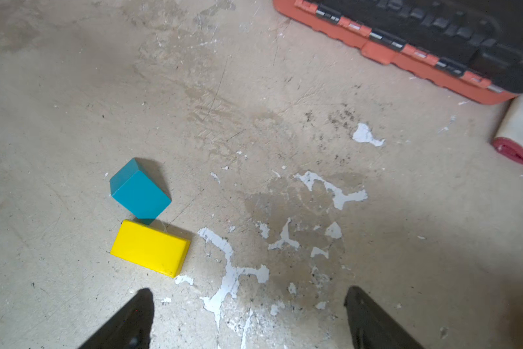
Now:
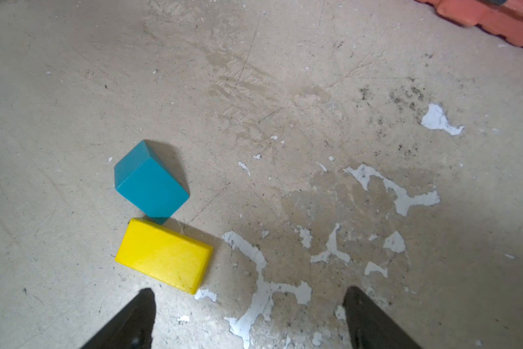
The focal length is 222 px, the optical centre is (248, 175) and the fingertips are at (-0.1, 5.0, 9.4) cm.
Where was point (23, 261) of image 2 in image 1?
[32, 260]
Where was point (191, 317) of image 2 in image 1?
[173, 298]
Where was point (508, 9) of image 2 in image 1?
[406, 53]
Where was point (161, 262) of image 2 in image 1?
[148, 254]
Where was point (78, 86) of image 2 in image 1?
[80, 116]
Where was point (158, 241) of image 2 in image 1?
[145, 237]
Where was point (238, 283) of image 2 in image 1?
[210, 269]
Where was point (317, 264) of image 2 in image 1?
[273, 250]
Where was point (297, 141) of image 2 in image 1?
[257, 154]
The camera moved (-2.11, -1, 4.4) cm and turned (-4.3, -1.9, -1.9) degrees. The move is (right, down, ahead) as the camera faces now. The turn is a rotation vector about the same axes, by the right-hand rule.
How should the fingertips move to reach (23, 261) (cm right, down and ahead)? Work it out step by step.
Same point in image 1: (32, 260)
Lens distortion: small
With the camera's turn undone = (32, 260) rotated by (4.3, 1.9, 1.9) degrees = (48, 233)
Disparity in y = 233 - 261 = -28 px
Pixels from centre = 233 - 175 = 58 px
Depth = (focal length * move down - pixels from centre * move ahead) / disparity = (222 * (-1) - 58 * 4.4) / (-28) = (-222 - 255.2) / (-28) = -477.2 / (-28) = 17.0 cm
Right of the camera ~ -17.3 cm
Down from the camera ~ 6.2 cm
Offset = (right, down, depth) - fingertips = (-17.3, 6.2, 17.0) - (-0.1, 5.0, 9.4) = (-17.2, 1.2, 7.6) cm
Between the fingers? no
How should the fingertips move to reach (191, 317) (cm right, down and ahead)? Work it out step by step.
Same point in image 1: (173, 298)
Lens distortion: small
With the camera's turn undone = (173, 298) rotated by (4.3, 1.9, 1.9) degrees = (180, 274)
Disparity in y = 274 - 317 = -43 px
Pixels from centre = 274 - 175 = 99 px
Depth = (focal length * move down - pixels from centre * move ahead) / disparity = (222 * (-1) - 99 * 4.4) / (-43) = (-222 - 435.6) / (-43) = -657.6 / (-43) = 15.3 cm
Right of the camera ~ -3.9 cm
Down from the camera ~ 9.2 cm
Offset = (right, down, depth) - fingertips = (-3.9, 9.2, 15.3) - (-0.1, 5.0, 9.4) = (-3.8, 4.2, 5.9) cm
Between the fingers? no
